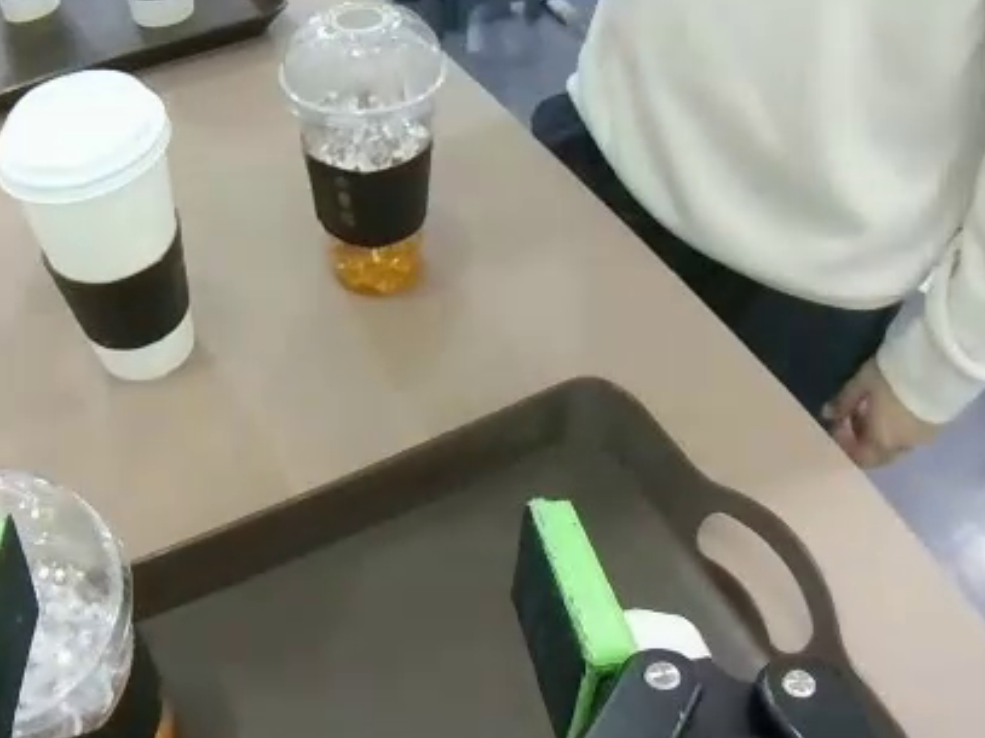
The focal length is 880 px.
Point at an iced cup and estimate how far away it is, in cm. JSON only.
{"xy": [366, 66], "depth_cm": 43.9}
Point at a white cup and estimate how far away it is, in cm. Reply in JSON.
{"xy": [81, 153], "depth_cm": 39.1}
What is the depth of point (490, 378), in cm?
49.7
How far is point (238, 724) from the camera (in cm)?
35.3
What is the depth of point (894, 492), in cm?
137.9
